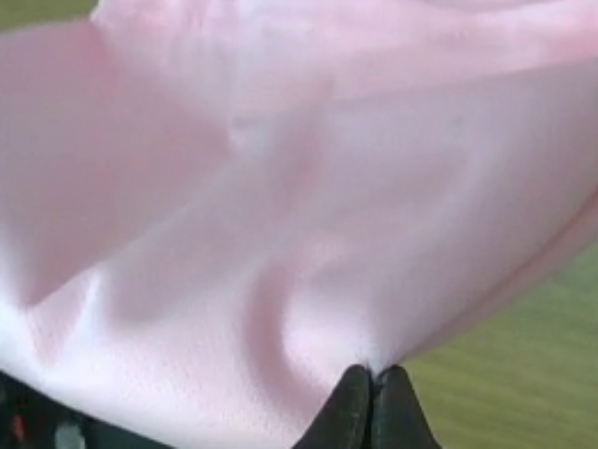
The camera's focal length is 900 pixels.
point <415, 24> depth	0.295 meters.
point <363, 312> observed depth	0.159 meters.
point <592, 19> z distance from camera	0.260 meters.
farther of point <539, 35> and point <308, 303>	Point <539, 35>.
point <317, 69> depth from viewpoint	0.306 meters.
